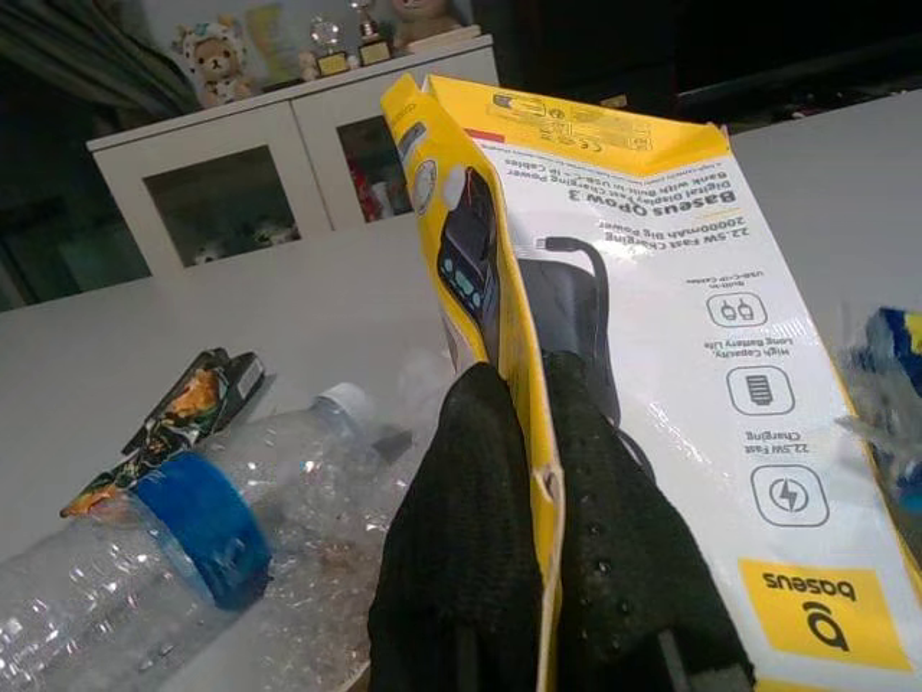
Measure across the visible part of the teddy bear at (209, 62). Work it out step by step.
Actual size: about 12.3 cm
Opposite edges: (188, 68), (246, 54)
Size in the image = sqrt((246 - 188)^2 + (68 - 54)^2) = 60 px
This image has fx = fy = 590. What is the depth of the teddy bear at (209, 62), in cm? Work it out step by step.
Distance from the camera = focal length * actual size / size in the image = 590 * 12.3 / 60 = 121.0 cm
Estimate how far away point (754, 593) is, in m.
0.09
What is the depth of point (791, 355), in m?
0.13
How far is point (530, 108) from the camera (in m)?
0.17
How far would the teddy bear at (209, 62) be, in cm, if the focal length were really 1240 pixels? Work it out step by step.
Distance from the camera = focal length * actual size / size in the image = 1240 * 12.3 / 60 = 254.2 cm
